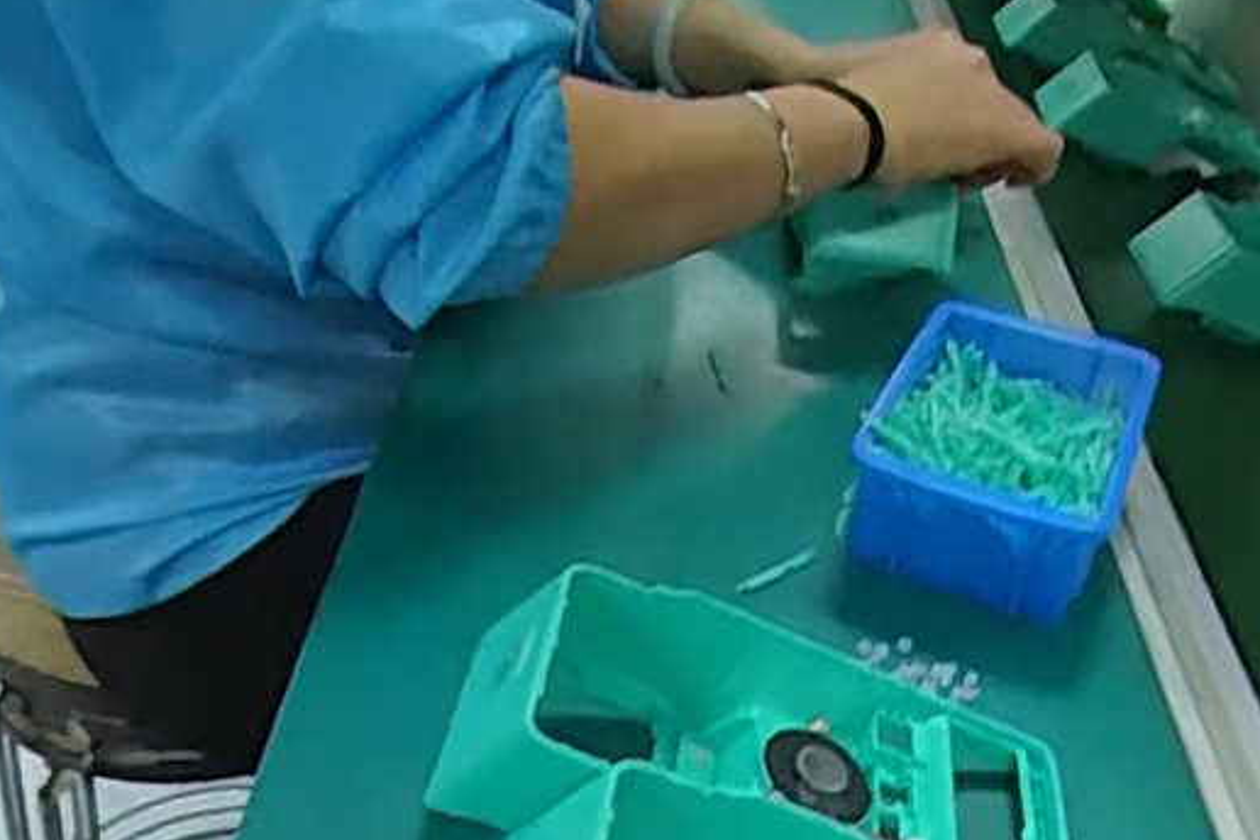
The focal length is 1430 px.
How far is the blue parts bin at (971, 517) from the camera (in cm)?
58.0
